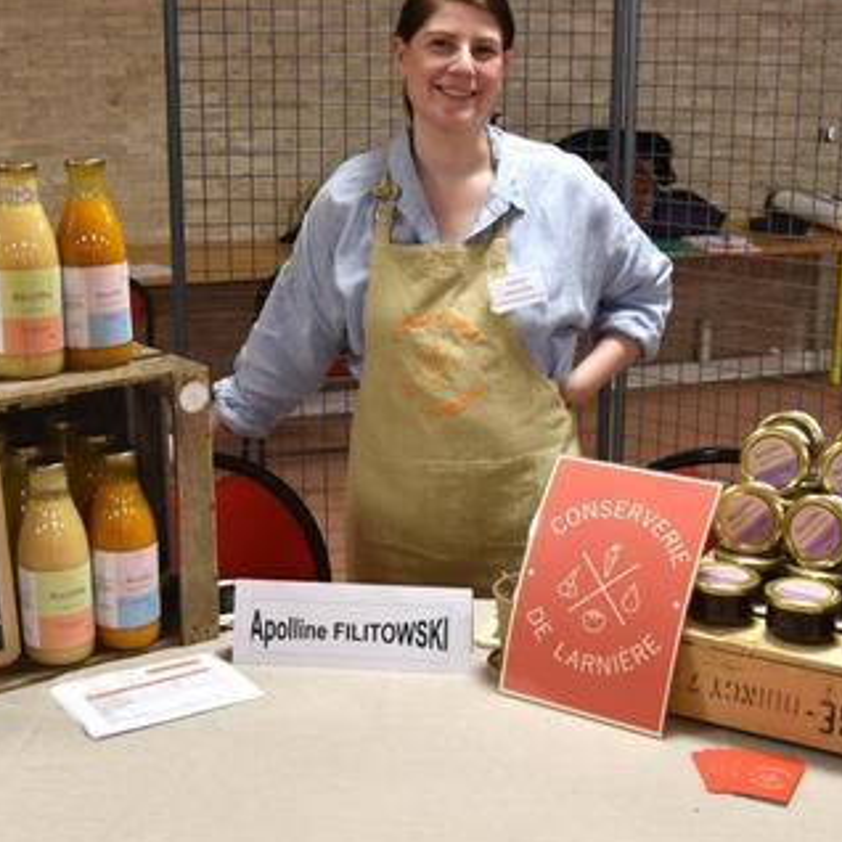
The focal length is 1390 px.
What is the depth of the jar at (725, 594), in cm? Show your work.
Opposite edges: (691, 594), (761, 594)
Actual size: about 7.2 cm
Size in pixels = 761 - 691 = 70 px
Distance from the camera = focal length * actual size / size in pixels = 1390 * 7.2 / 70 = 143.0 cm
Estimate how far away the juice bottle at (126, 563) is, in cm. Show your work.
Opposite edges: (117, 451), (133, 652)
Actual size: about 22.4 cm
Size in pixels = sqrt((133 - 117)^2 + (652 - 451)^2) = 202 px
Distance from the camera = focal length * actual size / size in pixels = 1390 * 22.4 / 202 = 154.1 cm
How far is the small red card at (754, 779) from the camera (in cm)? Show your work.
Opposite edges: (690, 758), (803, 777)
Actual size: about 10.9 cm
Size in pixels = sqrt((803 - 690)^2 + (777 - 758)^2) = 115 px
Distance from the camera = focal length * actual size / size in pixels = 1390 * 10.9 / 115 = 131.7 cm
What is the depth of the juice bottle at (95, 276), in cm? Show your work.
Opposite edges: (86, 158), (102, 367)
Actual size: about 22.8 cm
Size in pixels = sqrt((102 - 86)^2 + (367 - 158)^2) = 210 px
Distance from the camera = focal length * actual size / size in pixels = 1390 * 22.8 / 210 = 150.9 cm
